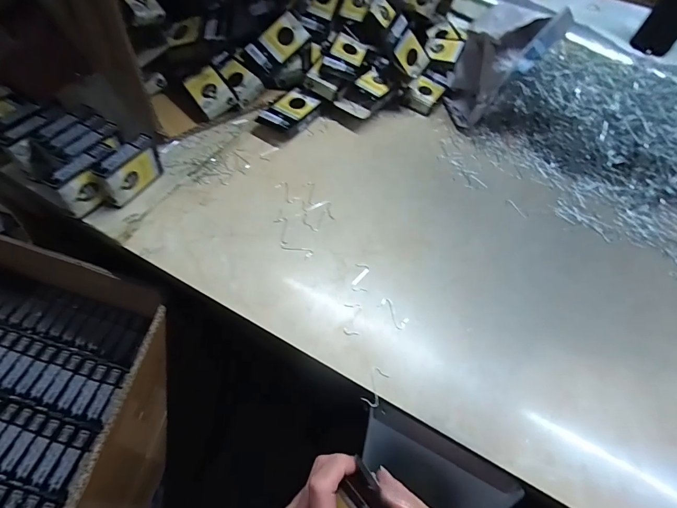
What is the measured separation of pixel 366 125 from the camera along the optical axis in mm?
560

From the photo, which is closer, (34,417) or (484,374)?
(484,374)

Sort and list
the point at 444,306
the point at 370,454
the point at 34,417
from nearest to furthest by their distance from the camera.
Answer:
the point at 370,454 → the point at 444,306 → the point at 34,417

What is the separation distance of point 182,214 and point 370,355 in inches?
10.65

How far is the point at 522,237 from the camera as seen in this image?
46.8 centimetres

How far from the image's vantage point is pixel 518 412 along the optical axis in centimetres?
34.7

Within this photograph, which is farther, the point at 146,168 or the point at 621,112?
the point at 621,112

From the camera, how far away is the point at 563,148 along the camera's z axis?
53.5 centimetres

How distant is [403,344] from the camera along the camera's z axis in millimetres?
374

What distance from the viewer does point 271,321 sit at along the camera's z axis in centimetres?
36.7

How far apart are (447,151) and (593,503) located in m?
0.436

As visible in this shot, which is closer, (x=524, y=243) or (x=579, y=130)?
(x=524, y=243)

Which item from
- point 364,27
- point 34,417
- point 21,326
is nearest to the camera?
point 34,417

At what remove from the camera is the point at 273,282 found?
395mm

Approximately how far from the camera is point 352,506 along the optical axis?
0.897 feet

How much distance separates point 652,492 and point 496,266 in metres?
0.243

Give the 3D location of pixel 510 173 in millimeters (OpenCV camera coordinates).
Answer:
(252, -118, 534)

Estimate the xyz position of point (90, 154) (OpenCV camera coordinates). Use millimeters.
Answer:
(-264, -106, 388)

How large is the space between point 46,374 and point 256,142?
406 mm

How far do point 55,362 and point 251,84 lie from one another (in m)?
0.457

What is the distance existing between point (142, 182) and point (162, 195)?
0.085ft

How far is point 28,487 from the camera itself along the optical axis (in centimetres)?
40.8

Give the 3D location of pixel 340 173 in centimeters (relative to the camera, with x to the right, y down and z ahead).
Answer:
(0.2, -10.8, 49.0)
